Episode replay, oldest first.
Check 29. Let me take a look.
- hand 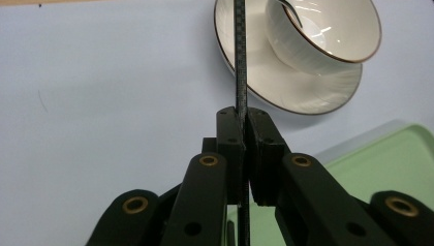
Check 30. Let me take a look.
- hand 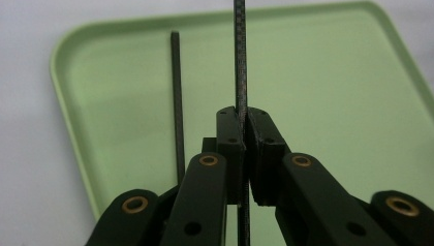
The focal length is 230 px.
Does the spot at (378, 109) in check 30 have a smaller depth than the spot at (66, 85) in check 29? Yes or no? No.
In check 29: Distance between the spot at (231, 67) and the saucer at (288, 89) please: 7.4cm.
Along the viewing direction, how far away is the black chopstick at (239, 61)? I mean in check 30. 10.0cm.
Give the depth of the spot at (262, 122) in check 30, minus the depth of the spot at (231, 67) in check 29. -11.4cm.
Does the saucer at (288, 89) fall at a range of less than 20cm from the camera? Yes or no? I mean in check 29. No.
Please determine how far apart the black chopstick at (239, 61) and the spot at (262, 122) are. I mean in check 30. 2.9cm.
